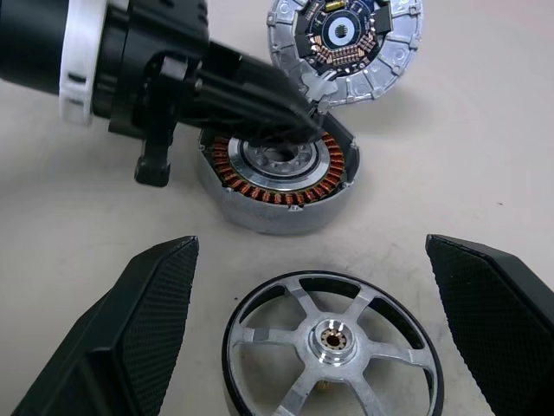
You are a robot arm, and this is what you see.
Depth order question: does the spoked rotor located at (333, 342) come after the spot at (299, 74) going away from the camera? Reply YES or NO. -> NO.
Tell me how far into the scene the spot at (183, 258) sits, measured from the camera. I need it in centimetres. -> ~9.1 cm.
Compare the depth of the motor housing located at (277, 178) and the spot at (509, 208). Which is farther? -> The spot at (509, 208).
